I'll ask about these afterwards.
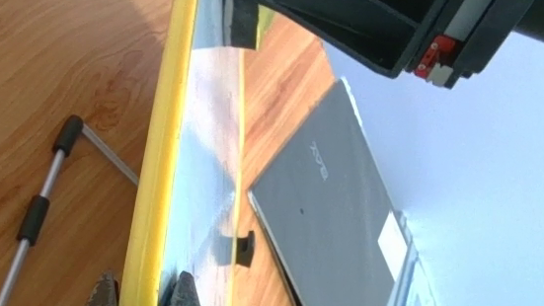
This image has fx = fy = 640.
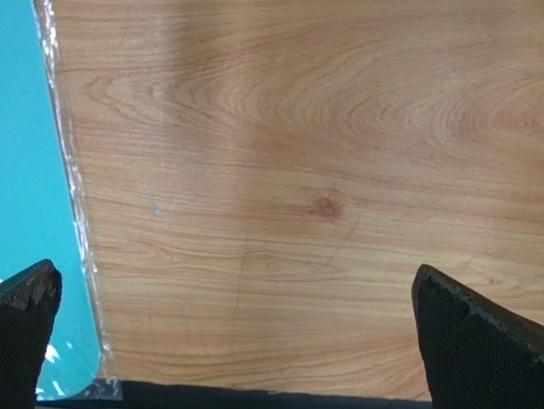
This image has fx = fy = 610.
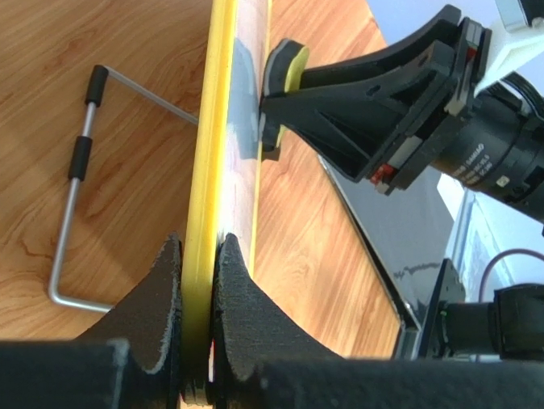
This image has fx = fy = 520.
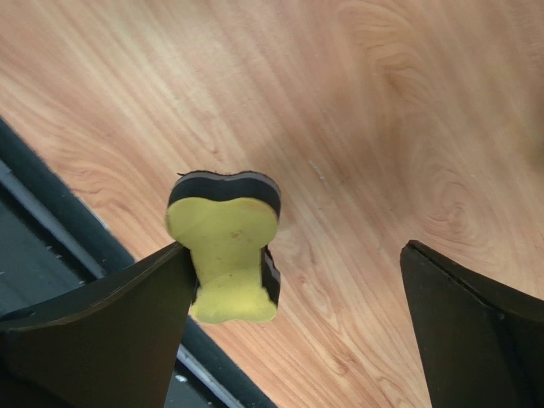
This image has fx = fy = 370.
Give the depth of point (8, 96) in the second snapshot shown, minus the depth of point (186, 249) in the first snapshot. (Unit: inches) 5.8 inches
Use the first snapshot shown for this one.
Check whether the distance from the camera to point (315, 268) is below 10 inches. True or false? False
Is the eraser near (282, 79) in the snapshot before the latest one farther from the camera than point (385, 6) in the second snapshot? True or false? True
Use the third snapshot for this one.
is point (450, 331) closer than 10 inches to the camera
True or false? False
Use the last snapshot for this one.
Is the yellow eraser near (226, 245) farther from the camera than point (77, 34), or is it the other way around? Point (77, 34)
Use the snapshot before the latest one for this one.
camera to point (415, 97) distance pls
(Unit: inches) 11.5 inches
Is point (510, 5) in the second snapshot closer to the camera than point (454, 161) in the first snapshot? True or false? True
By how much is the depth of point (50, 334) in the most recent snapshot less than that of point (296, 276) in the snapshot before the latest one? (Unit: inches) 16.1 inches
